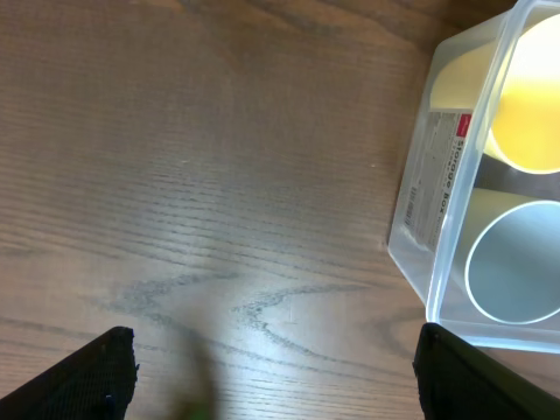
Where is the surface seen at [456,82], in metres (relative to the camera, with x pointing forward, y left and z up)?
(0.219, -0.101, 0.073)

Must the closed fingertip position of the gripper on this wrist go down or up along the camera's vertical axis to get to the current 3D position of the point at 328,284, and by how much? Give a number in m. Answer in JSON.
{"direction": "down", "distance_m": 0.026}

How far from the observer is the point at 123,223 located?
0.909 feet

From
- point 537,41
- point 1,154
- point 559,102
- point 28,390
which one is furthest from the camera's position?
point 1,154

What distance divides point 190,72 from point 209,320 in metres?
0.19

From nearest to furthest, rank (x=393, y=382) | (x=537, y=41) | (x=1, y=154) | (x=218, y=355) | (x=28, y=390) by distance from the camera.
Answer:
1. (x=28, y=390)
2. (x=537, y=41)
3. (x=1, y=154)
4. (x=218, y=355)
5. (x=393, y=382)

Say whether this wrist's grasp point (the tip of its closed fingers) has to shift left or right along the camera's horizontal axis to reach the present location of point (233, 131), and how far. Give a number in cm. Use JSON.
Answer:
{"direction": "left", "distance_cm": 2.9}

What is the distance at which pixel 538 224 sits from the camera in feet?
0.75

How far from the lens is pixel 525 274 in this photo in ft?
0.78

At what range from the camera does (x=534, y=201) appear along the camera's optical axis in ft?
0.66

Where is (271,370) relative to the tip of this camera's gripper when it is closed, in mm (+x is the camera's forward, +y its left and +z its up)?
(230, 4, -104)

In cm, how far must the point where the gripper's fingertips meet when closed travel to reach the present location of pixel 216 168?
19.4

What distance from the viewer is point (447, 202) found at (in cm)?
19.9

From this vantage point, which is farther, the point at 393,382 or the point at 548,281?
the point at 393,382

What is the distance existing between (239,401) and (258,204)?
18.1 centimetres

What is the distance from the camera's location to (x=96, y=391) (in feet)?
0.23

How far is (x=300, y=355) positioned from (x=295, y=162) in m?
0.17

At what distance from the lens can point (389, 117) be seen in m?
0.28

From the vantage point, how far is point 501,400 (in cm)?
6.9

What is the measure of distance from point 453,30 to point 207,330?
0.951 feet

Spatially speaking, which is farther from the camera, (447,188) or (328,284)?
(328,284)

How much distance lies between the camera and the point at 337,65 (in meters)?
0.26

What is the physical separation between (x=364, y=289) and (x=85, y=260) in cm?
22.1

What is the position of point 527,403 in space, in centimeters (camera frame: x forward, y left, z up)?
(6.4, -4.1, -3.2)

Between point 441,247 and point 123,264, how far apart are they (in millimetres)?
223

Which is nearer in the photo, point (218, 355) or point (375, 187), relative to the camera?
point (375, 187)

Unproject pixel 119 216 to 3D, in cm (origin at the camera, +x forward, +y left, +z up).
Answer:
(27.5, 11.9, -0.5)
